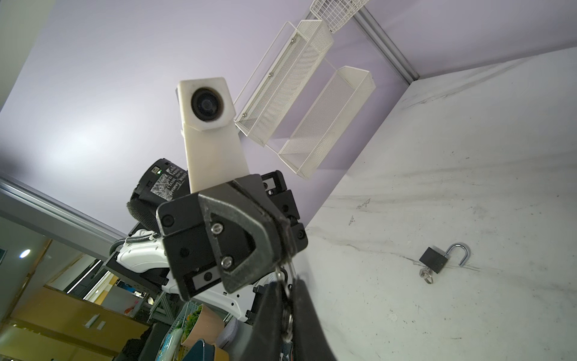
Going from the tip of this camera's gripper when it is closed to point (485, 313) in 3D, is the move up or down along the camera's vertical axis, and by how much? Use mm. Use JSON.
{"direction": "down", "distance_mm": 119}

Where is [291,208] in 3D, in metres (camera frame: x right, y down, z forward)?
(0.006, 0.028, 0.180)

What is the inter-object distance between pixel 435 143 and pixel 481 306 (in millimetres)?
322

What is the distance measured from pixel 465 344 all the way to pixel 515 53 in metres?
0.550

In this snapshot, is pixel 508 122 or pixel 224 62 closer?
pixel 508 122

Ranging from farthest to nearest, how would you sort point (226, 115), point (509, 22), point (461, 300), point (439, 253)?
point (509, 22) → point (439, 253) → point (461, 300) → point (226, 115)

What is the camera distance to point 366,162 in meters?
0.653

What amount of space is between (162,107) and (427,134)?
0.743 metres

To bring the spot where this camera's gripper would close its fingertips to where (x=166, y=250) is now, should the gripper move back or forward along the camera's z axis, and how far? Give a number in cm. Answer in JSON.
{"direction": "forward", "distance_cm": 4.2}

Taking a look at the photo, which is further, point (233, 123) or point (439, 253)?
point (439, 253)

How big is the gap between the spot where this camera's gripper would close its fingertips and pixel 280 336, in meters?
0.027

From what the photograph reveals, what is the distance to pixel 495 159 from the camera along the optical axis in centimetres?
35.0

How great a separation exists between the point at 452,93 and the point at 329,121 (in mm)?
317

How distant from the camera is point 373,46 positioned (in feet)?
2.225

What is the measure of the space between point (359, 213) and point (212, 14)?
2.193 feet

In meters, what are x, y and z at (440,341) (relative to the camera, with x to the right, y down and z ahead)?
(0.218, 0.220, 0.284)

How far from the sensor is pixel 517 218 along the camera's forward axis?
0.287m

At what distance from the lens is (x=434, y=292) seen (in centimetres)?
32.1

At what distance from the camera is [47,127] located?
22.88 inches

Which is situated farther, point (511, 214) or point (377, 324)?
point (377, 324)

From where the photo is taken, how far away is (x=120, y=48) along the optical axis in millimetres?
563

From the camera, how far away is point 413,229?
40.3 cm

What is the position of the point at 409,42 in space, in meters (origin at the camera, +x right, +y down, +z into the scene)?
(0.380, -0.376, 0.617)

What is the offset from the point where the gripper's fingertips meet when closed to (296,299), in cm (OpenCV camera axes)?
(0.6, -0.5, -1.6)

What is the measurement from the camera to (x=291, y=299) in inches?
3.17

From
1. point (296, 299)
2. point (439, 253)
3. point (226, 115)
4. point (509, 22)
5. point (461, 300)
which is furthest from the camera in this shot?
point (509, 22)

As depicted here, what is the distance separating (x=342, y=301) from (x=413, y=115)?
510mm
